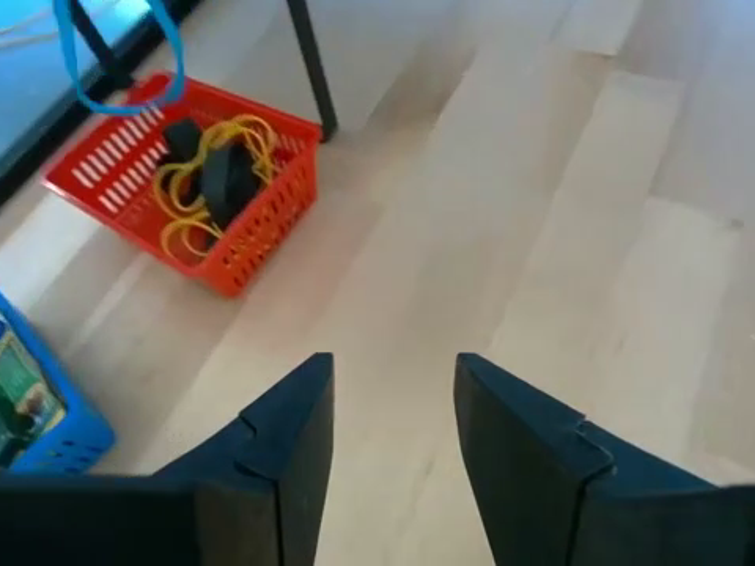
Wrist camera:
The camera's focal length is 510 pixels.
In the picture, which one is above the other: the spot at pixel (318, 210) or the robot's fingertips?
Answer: The spot at pixel (318, 210)
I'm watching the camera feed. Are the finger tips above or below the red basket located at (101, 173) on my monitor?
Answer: Below
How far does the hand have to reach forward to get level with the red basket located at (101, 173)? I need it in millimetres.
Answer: 255 mm
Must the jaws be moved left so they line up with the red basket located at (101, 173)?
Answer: Yes
